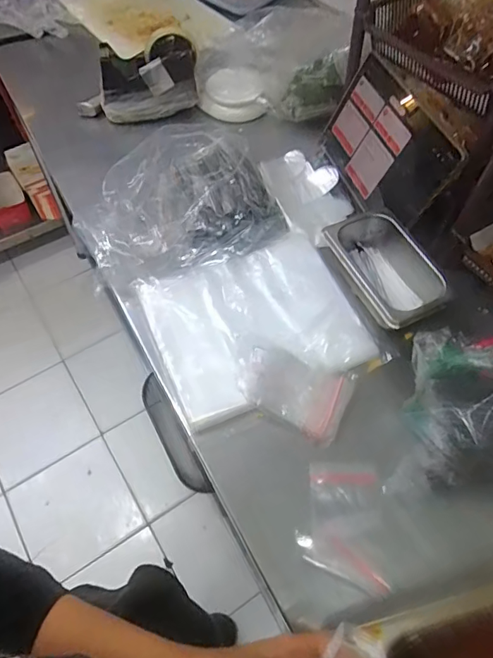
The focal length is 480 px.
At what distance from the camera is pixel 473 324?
0.644 metres

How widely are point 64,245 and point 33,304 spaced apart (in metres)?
0.284

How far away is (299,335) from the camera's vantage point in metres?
0.598

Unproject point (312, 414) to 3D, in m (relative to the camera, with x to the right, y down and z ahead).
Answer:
(0.077, 0.099, 0.554)

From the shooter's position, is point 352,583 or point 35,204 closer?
point 352,583

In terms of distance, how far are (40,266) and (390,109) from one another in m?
1.593

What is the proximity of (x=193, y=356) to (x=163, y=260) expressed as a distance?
0.535 feet

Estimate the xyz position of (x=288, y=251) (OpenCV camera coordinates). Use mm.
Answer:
(61, -112, 687)

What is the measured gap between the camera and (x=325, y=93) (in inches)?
32.38

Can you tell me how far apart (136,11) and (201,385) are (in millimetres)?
915

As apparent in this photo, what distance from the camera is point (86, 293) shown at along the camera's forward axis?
1819 millimetres

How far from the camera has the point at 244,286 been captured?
656 mm

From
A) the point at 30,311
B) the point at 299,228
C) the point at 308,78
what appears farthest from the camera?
the point at 30,311

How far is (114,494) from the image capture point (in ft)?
4.679

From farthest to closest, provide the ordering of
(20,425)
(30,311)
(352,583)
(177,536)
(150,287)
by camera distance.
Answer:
(30,311)
(20,425)
(177,536)
(150,287)
(352,583)

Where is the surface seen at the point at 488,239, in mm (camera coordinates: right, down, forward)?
(343, -127, 676)

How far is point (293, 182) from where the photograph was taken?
76.6cm

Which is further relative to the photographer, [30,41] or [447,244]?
[30,41]

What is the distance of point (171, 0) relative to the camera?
1.050 metres

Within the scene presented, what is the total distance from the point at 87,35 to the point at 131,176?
57.0 centimetres

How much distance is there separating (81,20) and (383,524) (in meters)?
1.137

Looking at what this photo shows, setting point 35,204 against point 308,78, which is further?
point 35,204

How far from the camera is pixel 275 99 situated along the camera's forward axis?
33.71 inches
